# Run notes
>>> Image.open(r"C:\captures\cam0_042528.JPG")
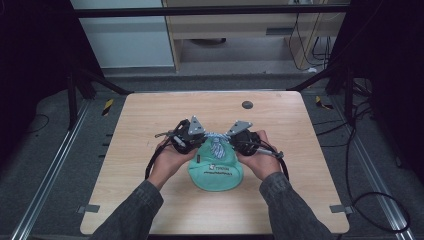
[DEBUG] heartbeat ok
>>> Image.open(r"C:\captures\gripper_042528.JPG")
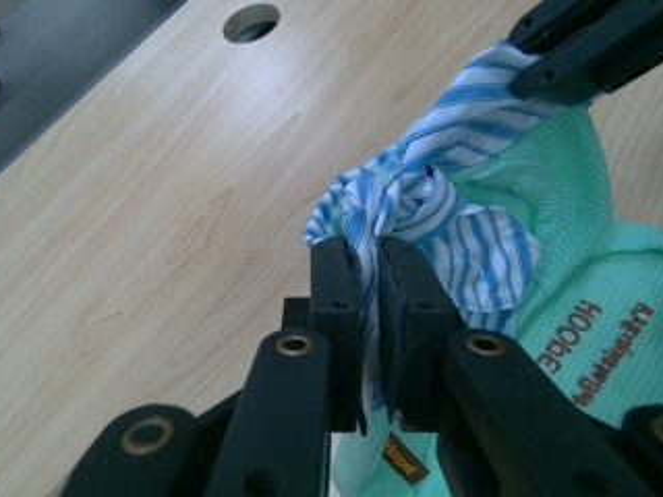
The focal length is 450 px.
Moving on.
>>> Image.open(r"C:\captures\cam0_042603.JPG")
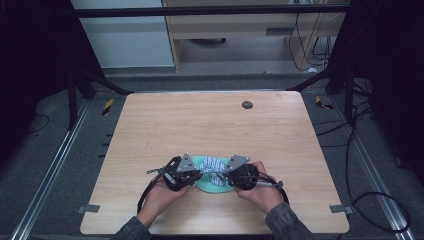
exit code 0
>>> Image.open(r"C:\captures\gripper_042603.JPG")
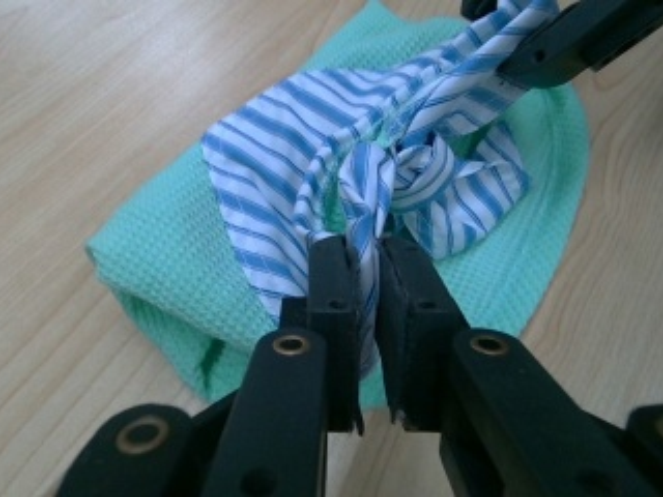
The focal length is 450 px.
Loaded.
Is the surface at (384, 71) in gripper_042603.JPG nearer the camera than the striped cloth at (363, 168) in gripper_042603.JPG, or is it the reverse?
striped cloth at (363, 168) in gripper_042603.JPG
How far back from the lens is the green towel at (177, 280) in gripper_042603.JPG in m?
0.126
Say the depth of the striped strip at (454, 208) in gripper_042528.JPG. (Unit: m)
0.123
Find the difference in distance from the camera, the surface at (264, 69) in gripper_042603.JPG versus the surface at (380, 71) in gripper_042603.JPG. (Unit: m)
0.035
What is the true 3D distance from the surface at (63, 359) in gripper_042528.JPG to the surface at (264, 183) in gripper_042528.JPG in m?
0.156
